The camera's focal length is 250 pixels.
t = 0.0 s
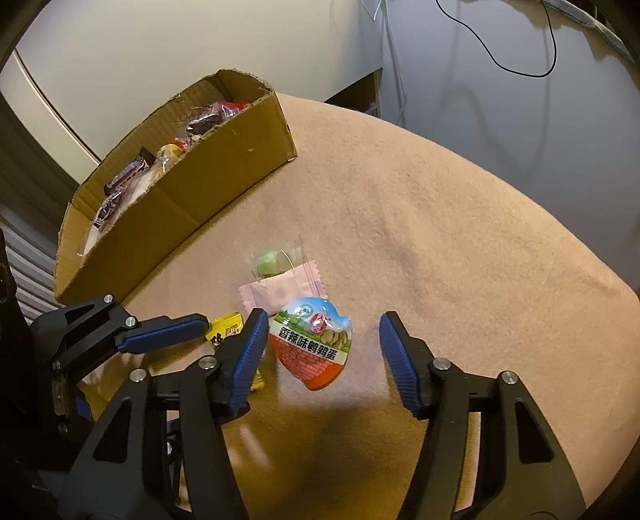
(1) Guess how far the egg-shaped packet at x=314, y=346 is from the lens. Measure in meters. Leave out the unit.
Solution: 0.113
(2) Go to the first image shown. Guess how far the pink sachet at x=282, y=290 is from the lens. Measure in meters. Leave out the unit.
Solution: 0.139
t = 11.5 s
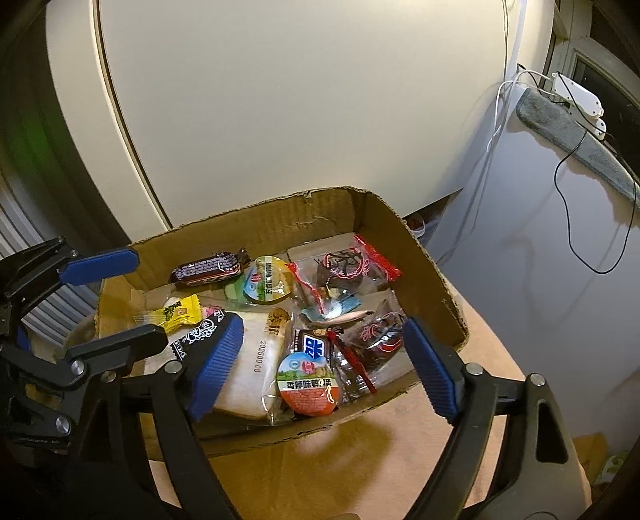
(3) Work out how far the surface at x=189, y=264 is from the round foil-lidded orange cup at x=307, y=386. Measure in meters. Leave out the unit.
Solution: 0.142
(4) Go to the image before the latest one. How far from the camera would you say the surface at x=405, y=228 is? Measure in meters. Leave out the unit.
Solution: 0.145
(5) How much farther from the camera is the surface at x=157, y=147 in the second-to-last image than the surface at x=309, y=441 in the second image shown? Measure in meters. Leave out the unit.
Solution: 0.088
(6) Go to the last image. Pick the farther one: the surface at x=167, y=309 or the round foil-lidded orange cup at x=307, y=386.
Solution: surface at x=167, y=309
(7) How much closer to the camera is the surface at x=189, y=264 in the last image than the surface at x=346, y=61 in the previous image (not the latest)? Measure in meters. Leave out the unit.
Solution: 0.217
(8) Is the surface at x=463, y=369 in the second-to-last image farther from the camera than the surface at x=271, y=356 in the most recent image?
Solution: No
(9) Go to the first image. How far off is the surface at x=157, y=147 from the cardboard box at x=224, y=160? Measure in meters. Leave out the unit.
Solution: 0.173
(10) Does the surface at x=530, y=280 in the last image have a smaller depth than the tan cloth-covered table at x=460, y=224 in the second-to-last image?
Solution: No
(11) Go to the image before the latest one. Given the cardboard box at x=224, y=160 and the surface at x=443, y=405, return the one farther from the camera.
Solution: cardboard box at x=224, y=160
